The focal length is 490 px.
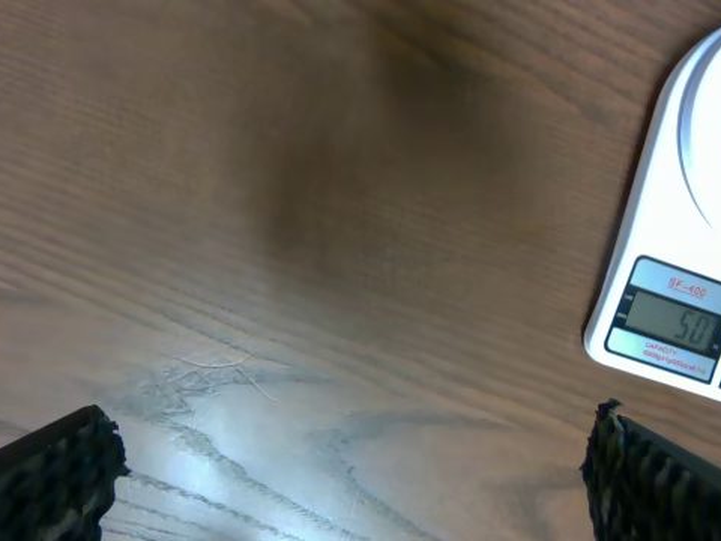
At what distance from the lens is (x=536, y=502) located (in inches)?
10.74

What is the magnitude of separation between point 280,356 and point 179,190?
102mm

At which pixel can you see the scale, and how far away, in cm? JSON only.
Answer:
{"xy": [691, 179], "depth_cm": 25.6}

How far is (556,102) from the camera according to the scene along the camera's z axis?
27.8 centimetres

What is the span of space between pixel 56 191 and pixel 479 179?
0.22 meters

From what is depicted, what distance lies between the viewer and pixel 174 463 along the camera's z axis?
9.89 inches

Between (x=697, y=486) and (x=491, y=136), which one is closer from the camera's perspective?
(x=697, y=486)

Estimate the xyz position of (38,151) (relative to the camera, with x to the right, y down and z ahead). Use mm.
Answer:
(-165, -61, 246)

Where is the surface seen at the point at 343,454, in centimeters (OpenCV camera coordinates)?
(-0.9, 9.9, 26.1)

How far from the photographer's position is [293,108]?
0.26 meters

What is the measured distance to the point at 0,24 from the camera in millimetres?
246

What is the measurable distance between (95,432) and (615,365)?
10.14 inches

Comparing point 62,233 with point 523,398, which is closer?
point 62,233

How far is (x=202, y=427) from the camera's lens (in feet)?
0.83

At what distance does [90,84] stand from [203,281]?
0.12 metres

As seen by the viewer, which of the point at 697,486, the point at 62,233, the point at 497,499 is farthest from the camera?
the point at 497,499

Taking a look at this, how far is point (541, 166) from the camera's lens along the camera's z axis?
0.907 ft

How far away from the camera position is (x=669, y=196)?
10.21 inches
